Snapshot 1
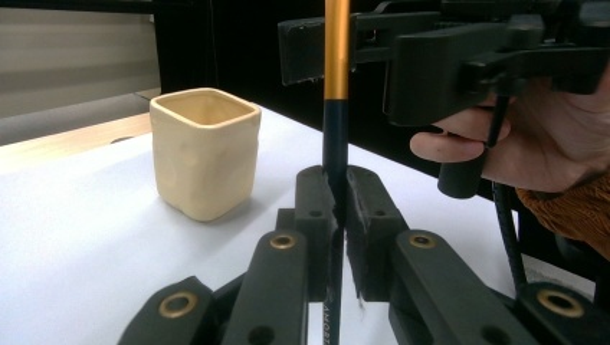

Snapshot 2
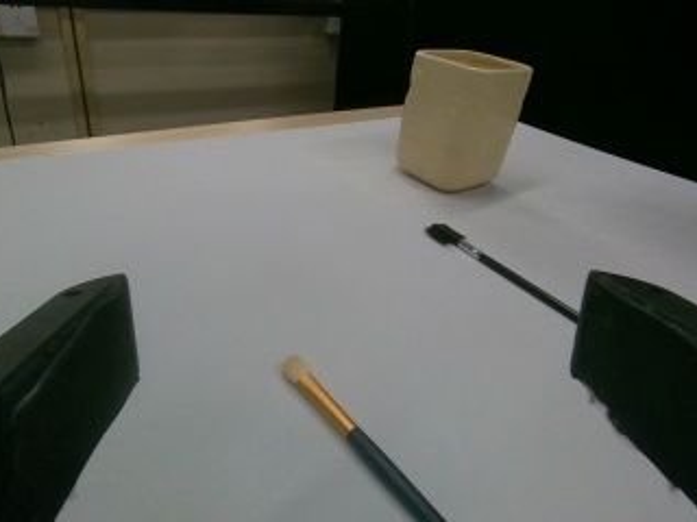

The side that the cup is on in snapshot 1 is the left.
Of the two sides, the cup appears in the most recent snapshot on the right.
